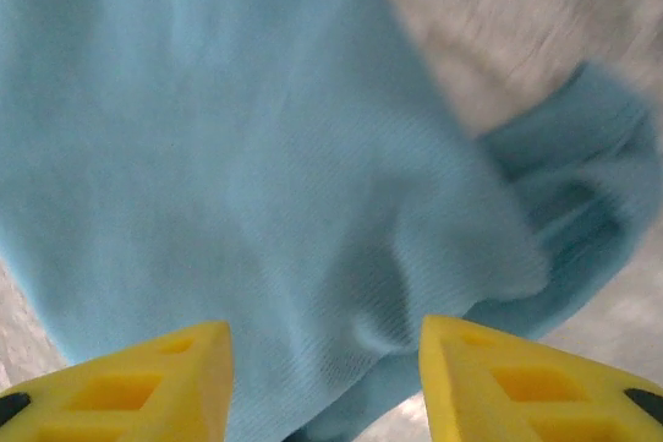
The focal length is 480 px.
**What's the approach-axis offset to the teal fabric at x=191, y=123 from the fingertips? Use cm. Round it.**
About 8 cm.

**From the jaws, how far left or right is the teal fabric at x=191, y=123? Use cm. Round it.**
Left: 5 cm.

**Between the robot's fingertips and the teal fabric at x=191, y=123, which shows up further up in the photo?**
The teal fabric at x=191, y=123.

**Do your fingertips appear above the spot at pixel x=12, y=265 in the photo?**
No.

